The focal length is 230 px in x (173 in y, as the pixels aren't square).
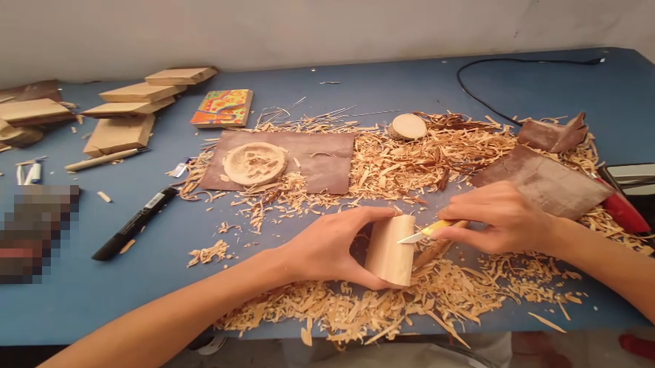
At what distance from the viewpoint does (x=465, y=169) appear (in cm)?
31.4

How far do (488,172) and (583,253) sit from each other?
0.16 metres

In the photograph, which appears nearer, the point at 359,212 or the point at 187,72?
the point at 359,212

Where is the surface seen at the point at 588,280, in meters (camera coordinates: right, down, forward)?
(0.295, 0.146, 0.227)

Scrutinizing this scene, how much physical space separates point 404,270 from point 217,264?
0.783 feet

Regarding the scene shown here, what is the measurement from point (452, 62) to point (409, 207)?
0.42 m

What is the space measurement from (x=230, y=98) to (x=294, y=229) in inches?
13.40

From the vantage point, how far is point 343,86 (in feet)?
1.48

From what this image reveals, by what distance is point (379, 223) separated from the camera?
28.3 centimetres

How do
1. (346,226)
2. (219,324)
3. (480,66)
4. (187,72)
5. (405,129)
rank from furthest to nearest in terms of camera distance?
(187,72) → (480,66) → (405,129) → (219,324) → (346,226)

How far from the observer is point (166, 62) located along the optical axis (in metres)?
0.52

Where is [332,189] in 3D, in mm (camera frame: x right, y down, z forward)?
(10, 11, 334)

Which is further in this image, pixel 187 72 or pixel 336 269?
pixel 187 72

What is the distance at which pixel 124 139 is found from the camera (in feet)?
1.41

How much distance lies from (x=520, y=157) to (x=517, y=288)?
222 mm

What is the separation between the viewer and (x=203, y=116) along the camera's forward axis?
17.24 inches

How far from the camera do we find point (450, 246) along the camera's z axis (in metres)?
0.27

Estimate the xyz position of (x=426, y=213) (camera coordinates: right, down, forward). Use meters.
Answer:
(0.133, 0.053, 0.297)

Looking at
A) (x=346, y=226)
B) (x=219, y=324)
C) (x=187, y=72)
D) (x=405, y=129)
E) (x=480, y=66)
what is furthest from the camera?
(x=187, y=72)

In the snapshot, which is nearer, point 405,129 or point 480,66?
point 405,129

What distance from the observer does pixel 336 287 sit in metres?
0.28

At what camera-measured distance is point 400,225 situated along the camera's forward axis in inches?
9.02

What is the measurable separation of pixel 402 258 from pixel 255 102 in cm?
44.2
